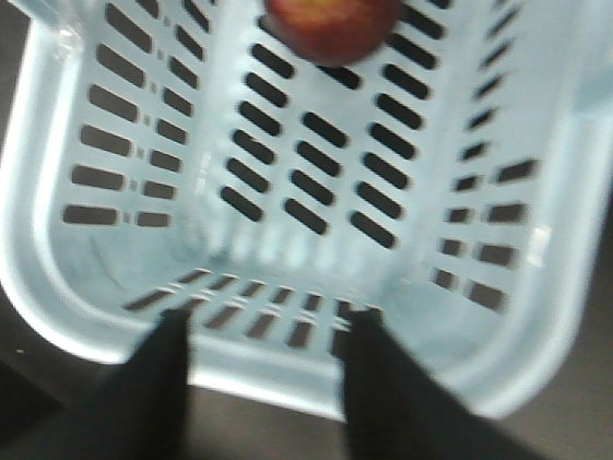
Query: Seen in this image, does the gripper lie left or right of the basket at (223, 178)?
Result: right
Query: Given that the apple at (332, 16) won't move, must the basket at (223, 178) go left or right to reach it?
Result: right
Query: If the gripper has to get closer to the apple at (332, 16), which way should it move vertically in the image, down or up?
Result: up
